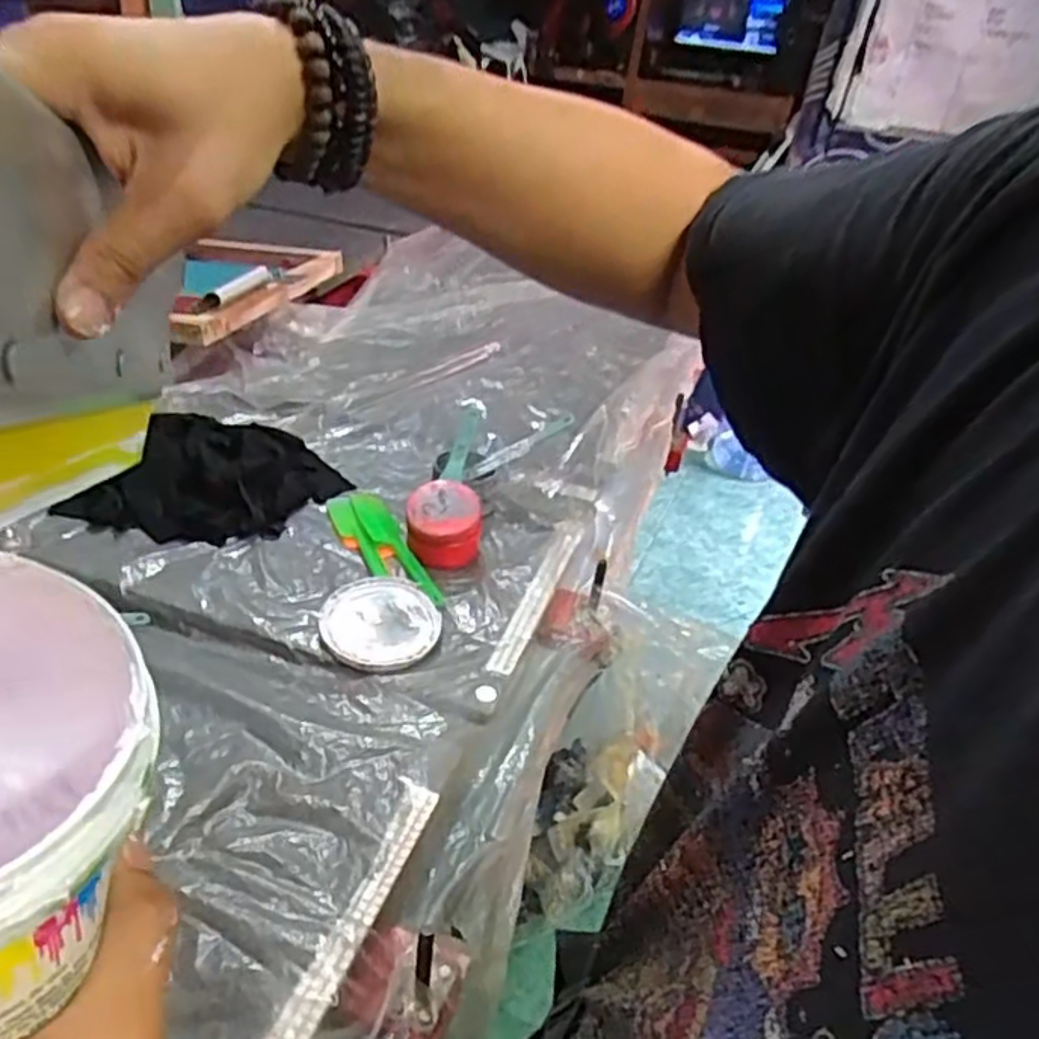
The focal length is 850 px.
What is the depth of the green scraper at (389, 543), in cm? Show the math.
Edge pixels: (348, 492), (441, 607)
True size ≈ 18.3 cm
Apparent size = √((441 − 348)² + (607 − 492)²) = 148 px
Depth = focal length × true size ÷ apparent size = 850 × 18.3 ÷ 148 = 105.1 cm
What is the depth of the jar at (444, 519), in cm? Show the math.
Edge pixels: (442, 478), (442, 571)
True size ≈ 11.4 cm
Apparent size = 571 − 478 = 93 px
Depth = focal length × true size ÷ apparent size = 850 × 11.4 ÷ 93 = 104.2 cm
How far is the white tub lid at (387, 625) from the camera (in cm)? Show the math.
Edge pixels: (317, 625), (442, 625)
True size ≈ 13.9 cm
Apparent size = 442 − 317 = 125 px
Depth = focal length × true size ÷ apparent size = 850 × 13.9 ÷ 125 = 94.5 cm
